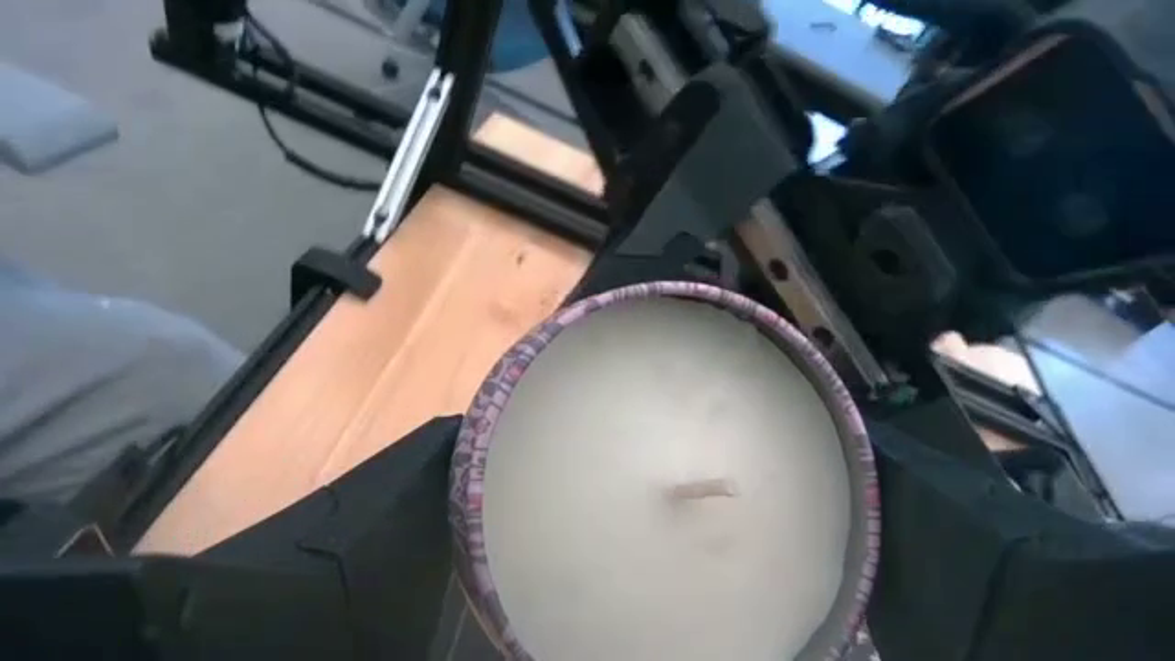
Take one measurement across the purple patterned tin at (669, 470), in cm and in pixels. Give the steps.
True span ≈ 5.7 cm
Edge pixels: (452, 470), (872, 470)
Span in the image = 872 − 452 = 420 px
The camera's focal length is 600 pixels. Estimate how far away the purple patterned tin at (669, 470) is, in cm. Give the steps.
Distance from the camera = focal length × true span / span in the image = 600 × 5.7 / 420 = 8.1 cm
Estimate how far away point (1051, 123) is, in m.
0.115
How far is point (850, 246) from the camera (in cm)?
14.5
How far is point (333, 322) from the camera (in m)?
0.409
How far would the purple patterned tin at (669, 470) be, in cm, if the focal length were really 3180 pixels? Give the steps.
Distance from the camera = focal length × true span / span in the image = 3180 × 5.7 / 420 = 43.2 cm
